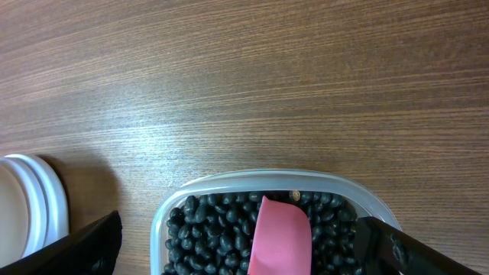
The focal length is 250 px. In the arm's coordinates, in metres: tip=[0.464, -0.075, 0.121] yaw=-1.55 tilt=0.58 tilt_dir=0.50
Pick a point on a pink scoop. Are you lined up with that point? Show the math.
Pink scoop: at (283, 241)
Spot straight below the gripper: (274, 198)
Gap right in the image ~ 0.009 m
Gap up in the image ~ -0.021 m
Image right, in the arm's axes = (cos(yaw), sin(yaw)) = (cos(-1.55), sin(-1.55)) = (0.021, -1.000)
Image up, in the arm's axes = (-sin(yaw), cos(yaw)) = (1.000, 0.021)
Move = gap right * image right + gap up * image up = 0.009 * (0.021, -1.000) + (-0.021) * (1.000, 0.021) = (-0.021, -0.009) m
Target = tip + move = (0.464, -0.075) + (-0.021, -0.009) = (0.443, -0.084) m
Length of the move = sqrt((-0.021)**2 + (-0.009)**2) = 0.023 m
Lined up (within 0.02 m)? 0.023 >= 0.02, so no
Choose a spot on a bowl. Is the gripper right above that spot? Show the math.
Bowl: at (262, 179)
Spot straight below the gripper: (274, 198)
Gap right in the image ~ -0.006 m
Gap up in the image ~ 0.013 m
Image right, in the arm's axes = (cos(yaw), sin(yaw)) = (cos(-1.55), sin(-1.55)) = (0.021, -1.000)
Image up, in the arm's axes = (-sin(yaw), cos(yaw)) = (1.000, 0.021)
Move = gap right * image right + gap up * image up = -0.006 * (0.021, -1.000) + 0.013 * (1.000, 0.021) = (0.013, 0.006) m
Target = tip + move = (0.464, -0.075) + (0.013, 0.006) = (0.477, -0.069) m
Length of the move = sqrt(0.013**2 + 0.006**2) = 0.014 m
Lined up (within 0.02 m)? 0.014 < 0.02, so yes
